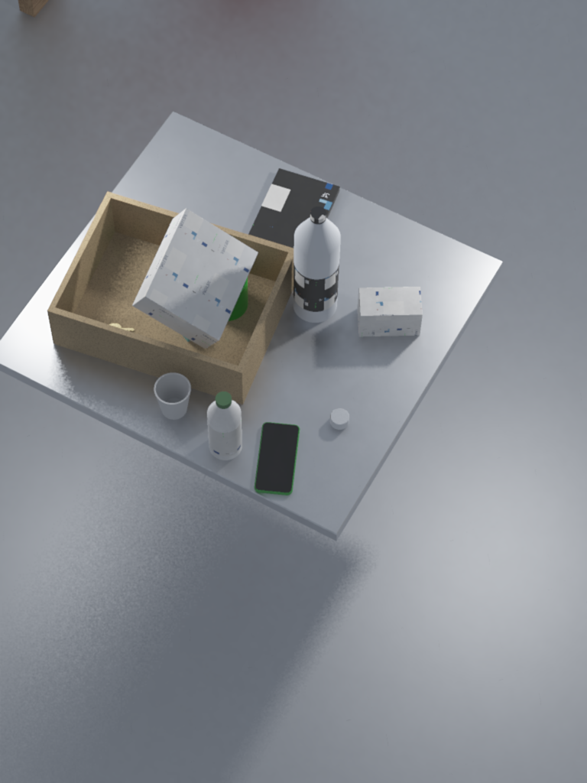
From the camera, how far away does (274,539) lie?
4.376 metres

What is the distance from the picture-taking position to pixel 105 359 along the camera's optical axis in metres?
3.732

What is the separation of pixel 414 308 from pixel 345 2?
68.28 inches

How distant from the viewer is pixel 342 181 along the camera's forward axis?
4.890 m

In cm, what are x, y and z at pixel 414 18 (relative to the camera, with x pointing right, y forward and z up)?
(32.8, 516.8, 100.9)

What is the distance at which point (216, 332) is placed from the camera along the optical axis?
360.2 centimetres

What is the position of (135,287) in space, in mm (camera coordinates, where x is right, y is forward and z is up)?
(-316, 3819, 209)

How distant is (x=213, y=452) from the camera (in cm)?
361.6

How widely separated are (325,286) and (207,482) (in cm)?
91.4

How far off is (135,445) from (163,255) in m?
0.989

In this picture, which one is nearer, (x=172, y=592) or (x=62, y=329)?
(x=62, y=329)

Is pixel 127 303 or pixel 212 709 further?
pixel 212 709

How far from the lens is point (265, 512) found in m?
4.410

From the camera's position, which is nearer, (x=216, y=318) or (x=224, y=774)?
(x=216, y=318)

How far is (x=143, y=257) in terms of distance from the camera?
385.5 cm

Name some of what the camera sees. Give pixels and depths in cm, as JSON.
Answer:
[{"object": "bottle", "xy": [225, 427], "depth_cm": 351.7}, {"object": "cylinder", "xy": [339, 418], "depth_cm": 365.1}]

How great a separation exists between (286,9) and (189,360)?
185.3cm

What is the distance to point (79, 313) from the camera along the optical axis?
378.6 cm
